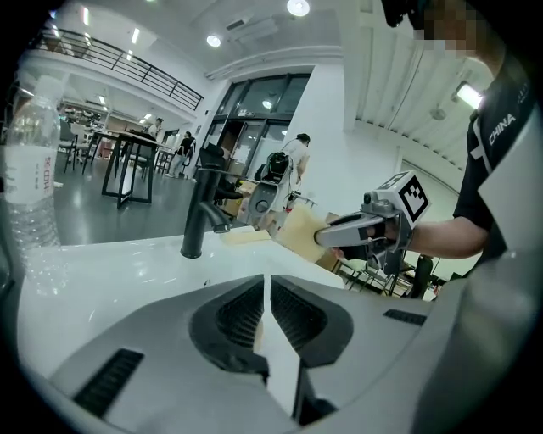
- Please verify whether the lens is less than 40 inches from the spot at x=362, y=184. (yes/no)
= no
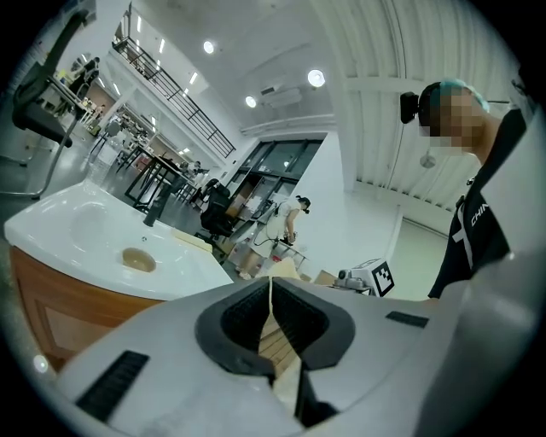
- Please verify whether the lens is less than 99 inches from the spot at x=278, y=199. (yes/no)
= no
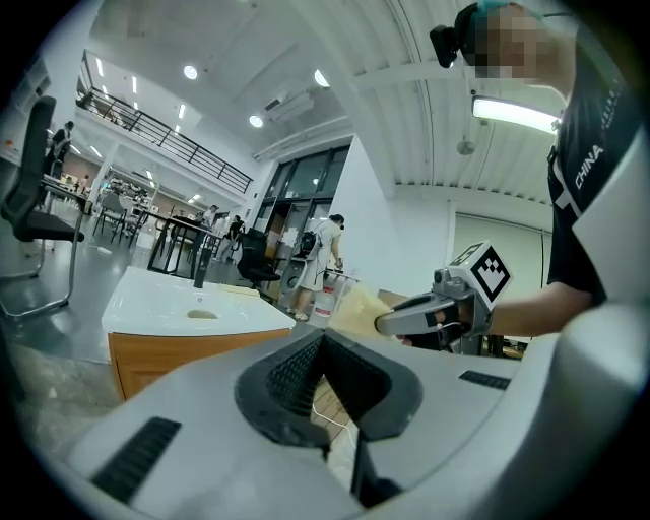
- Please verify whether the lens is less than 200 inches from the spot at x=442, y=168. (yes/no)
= yes
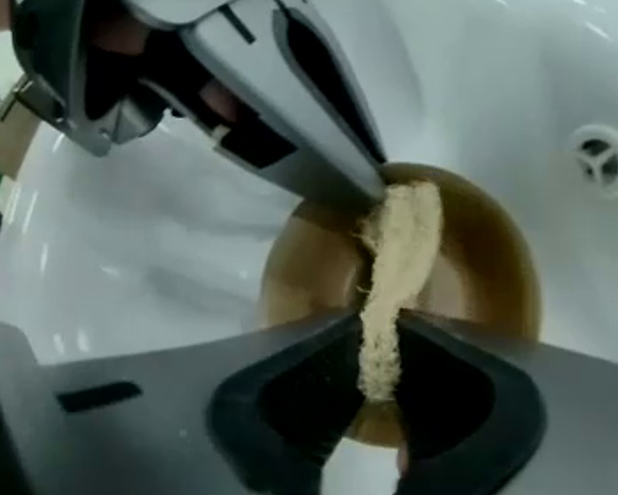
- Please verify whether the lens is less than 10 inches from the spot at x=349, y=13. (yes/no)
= yes
